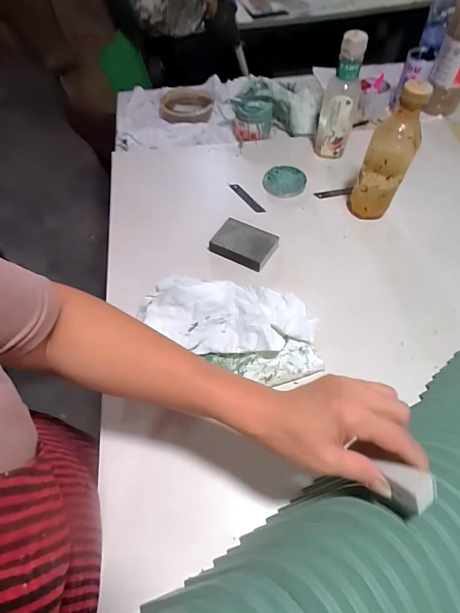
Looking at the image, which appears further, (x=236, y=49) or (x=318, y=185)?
(x=236, y=49)

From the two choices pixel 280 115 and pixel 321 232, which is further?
pixel 280 115

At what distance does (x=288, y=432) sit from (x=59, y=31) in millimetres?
1206

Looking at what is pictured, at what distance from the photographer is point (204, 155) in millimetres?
755

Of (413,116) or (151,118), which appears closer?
(413,116)

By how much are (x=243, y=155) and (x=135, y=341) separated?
0.583 meters

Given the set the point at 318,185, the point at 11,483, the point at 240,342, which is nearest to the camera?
the point at 11,483

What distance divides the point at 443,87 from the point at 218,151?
53.3cm

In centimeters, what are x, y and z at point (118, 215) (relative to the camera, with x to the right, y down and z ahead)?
(-28.7, -23.5, 90.6)

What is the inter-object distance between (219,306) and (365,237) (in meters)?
0.312

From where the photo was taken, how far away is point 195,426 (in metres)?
0.429

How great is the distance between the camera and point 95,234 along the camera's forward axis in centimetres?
186.4

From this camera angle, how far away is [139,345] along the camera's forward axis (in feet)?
0.977

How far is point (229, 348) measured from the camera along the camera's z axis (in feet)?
1.517

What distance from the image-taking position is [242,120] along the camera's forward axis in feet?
2.487

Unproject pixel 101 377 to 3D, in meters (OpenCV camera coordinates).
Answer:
(-0.109, 0.061, 0.293)

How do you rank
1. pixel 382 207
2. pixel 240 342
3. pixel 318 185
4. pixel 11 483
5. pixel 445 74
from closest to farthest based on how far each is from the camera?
pixel 11 483, pixel 240 342, pixel 382 207, pixel 318 185, pixel 445 74

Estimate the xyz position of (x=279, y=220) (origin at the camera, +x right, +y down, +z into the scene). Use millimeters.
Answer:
(93, -159, 648)

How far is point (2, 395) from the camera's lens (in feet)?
0.738

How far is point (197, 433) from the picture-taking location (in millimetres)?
426

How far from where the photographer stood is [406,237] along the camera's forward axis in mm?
584

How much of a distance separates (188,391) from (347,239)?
0.448 m

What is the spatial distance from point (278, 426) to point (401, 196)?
0.515 metres
